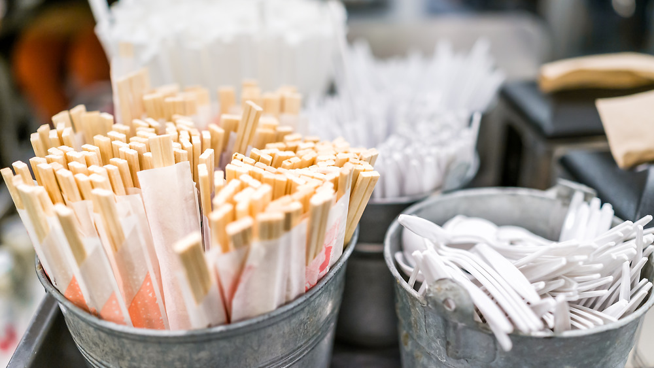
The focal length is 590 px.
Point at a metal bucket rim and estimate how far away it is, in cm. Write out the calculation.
Position in the image: (202, 331)
Opposite edges: (58, 302), (335, 274)
Apparent span = √((335 - 58)² + (302 - 274)²) = 278 px
Real span ≈ 14.7 cm
Depth = focal length × real span / apparent span = 590 × 14.7 / 278 = 31.2 cm
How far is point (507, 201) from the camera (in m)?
0.458
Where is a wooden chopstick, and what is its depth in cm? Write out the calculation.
Position in the image: (194, 265)
Opposite edges: (187, 236), (203, 299)
Apparent span = √((203 - 187)² + (299 - 236)²) = 65 px
Real span ≈ 3.2 cm
Depth = focal length × real span / apparent span = 590 × 3.2 / 65 = 29.0 cm
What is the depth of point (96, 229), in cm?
33.5
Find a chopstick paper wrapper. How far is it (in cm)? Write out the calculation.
Position in the image: (171, 228)
Opposite edges: (167, 167), (176, 329)
Apparent span = √((176 - 167)² + (329 - 167)²) = 162 px
Real span ≈ 9.6 cm
Depth = focal length × real span / apparent span = 590 × 9.6 / 162 = 35.0 cm
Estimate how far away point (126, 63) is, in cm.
45.2
